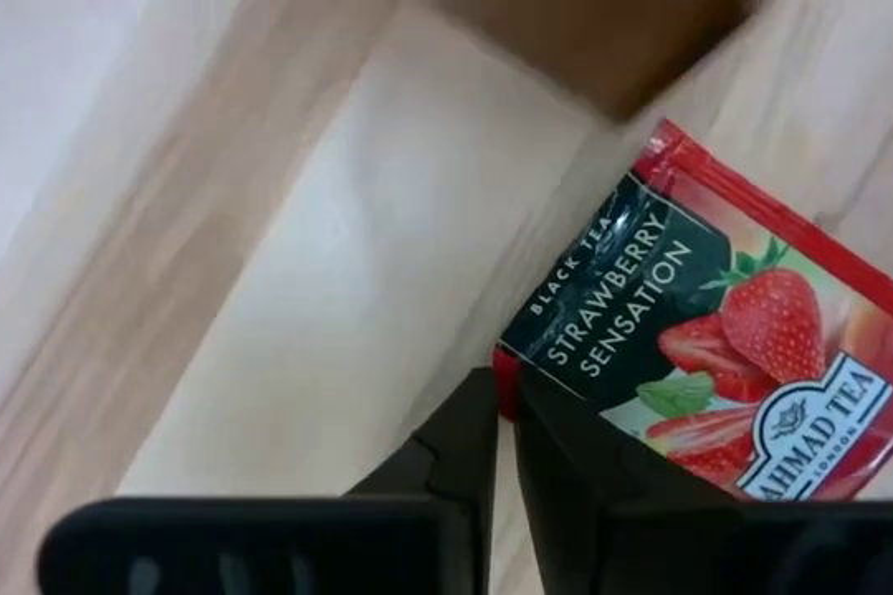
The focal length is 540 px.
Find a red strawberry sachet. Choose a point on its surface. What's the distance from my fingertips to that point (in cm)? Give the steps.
Where the fingertips would meet: at (507, 396), depth ≈ 11.0 cm
Red strawberry sachet: at (710, 321), depth ≈ 9.4 cm
Forward = object depth - fingertip depth = 9.4 - 11.0 = -1.6 cm
Right of the fingertips ≈ 3.4 cm
Down from the fingertips ≈ -1.6 cm
Total distance = sqrt(forward^2 + right^2 + down^2) = sqrt((-1.6)^2 + 3.4^2 + (-1.6)^2) = 4.1 cm
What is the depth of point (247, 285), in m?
0.09
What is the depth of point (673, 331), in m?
0.09
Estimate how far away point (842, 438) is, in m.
0.09
